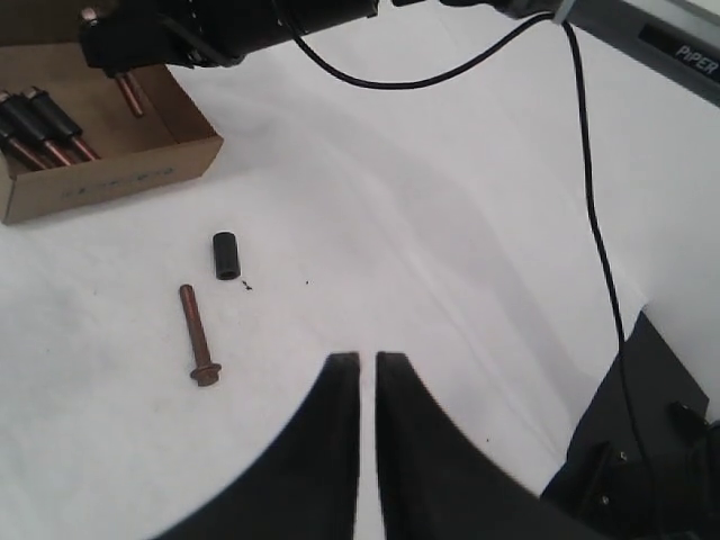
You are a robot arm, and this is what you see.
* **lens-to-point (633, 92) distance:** 71.4 cm
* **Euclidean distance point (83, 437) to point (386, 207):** 34.7 cm
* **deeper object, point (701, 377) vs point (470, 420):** Point (701, 377)
